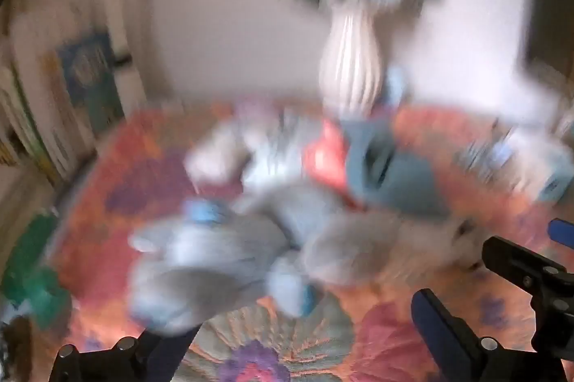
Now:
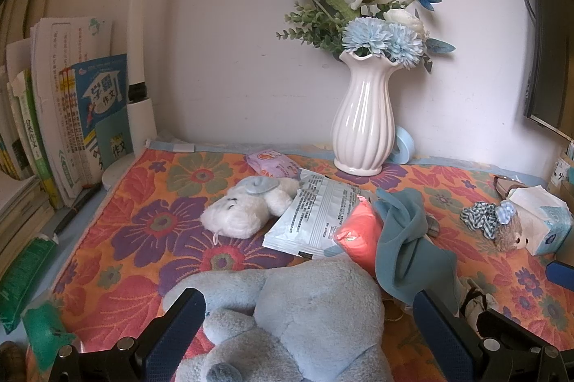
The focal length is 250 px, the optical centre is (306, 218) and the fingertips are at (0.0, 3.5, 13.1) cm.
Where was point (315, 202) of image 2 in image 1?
[293, 137]
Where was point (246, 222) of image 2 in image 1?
[224, 162]
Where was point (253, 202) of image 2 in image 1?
[231, 143]
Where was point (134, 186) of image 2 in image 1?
[124, 149]
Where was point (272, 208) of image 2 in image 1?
[250, 147]
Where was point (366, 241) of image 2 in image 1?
[334, 159]
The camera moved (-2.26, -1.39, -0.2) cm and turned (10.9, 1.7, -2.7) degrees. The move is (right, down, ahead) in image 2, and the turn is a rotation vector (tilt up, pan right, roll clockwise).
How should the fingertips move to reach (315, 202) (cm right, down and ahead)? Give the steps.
In image 1: (293, 137)
Lens distortion: small
Corrected for the turn = (293, 137) rotated by (-10.9, -1.7, 2.7) degrees = (289, 186)
Parallax in x = 289 - 315 = -26 px
Pixels from centre = 289 - 306 = -17 px
Depth = (focal length * move right - pixels from centre * move ahead) / parallax = (250 * (-2.26) - (-17) * (-0.2)) / (-26) = (-565 - 3.4) / (-26) = -568.4 / (-26) = 21.9 cm
Right of the camera = (x - centre x) * depth / focal length = (315 - 306) * 21.9 / 250 = 0.8 cm
Down from the camera = (y - centre y) * depth / focal length = (202 - 218) * 21.9 / 250 = -1.4 cm
From the fingertips = (right, down, depth) - fingertips = (0.8, -1.4, 21.9) - (0.0, 3.5, 13.1) = (0.8, -4.9, 8.8) cm
Is that point where the fingertips would close? no
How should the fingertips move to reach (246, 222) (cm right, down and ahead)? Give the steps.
In image 1: (224, 162)
Lens distortion: too large to triangulate
Estimated depth ~ 19.1 cm
Right of the camera = (x - centre x) * depth / focal length = (246 - 306) * 19.1 / 250 = -4.6 cm
Down from the camera = (y - centre y) * depth / focal length = (222 - 218) * 19.1 / 250 = 0.3 cm
From the fingertips = (right, down, depth) - fingertips = (-4.6, 0.3, 19.1) - (0.0, 3.5, 13.1) = (-4.6, -3.2, 6.0) cm
Is that point where the fingertips would close? no
